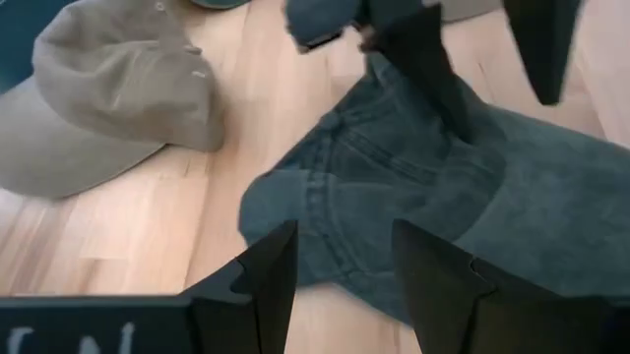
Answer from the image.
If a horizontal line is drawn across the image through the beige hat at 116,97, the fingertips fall below it.
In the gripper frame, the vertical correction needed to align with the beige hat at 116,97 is 3.4 centimetres up.
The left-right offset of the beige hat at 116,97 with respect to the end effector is 15.1 centimetres left.
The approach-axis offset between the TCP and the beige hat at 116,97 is 13.0 centimetres.
